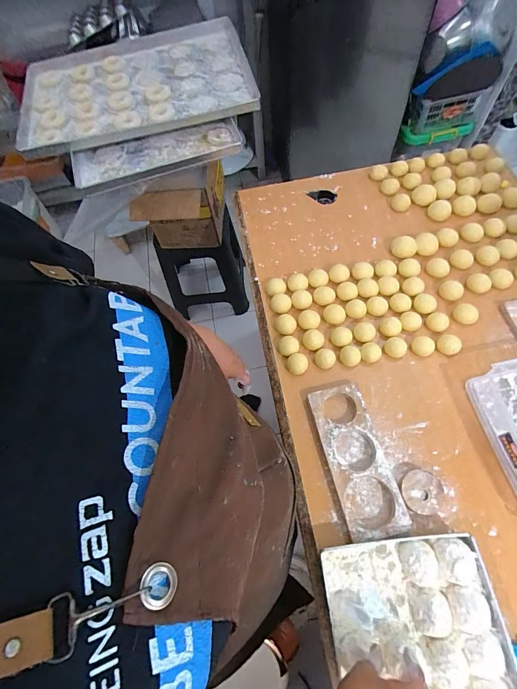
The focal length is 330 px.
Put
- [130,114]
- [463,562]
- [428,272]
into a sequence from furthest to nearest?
1. [130,114]
2. [428,272]
3. [463,562]

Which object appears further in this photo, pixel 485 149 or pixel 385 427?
pixel 485 149

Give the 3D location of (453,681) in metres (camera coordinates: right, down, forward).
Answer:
(0.244, 0.422, 0.406)

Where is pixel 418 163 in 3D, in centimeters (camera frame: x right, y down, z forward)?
(42.3, -47.9, 85.8)

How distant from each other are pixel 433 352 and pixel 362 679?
50.3 centimetres

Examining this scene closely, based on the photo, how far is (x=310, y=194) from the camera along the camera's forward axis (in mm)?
858

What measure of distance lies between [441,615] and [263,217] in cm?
83.6

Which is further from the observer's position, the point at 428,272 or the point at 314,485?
the point at 428,272

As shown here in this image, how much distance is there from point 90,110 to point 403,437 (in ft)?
3.40

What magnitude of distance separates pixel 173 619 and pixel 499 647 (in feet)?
1.69

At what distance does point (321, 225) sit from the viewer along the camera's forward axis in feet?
2.64

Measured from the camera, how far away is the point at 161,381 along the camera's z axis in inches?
9.12

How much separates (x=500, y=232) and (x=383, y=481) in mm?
633

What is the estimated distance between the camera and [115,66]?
0.89 meters

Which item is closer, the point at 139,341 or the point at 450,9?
the point at 139,341

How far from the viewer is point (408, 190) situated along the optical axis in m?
0.83

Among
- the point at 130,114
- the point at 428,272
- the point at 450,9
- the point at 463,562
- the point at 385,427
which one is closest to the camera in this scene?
the point at 463,562

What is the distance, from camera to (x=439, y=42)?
4.599 feet

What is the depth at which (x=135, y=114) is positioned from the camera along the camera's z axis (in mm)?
807

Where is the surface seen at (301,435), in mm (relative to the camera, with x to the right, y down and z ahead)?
(77, 166, 590)

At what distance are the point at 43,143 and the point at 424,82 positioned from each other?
158.5cm

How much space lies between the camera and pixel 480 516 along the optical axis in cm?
51.5

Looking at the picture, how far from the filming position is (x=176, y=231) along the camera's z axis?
106.7 centimetres
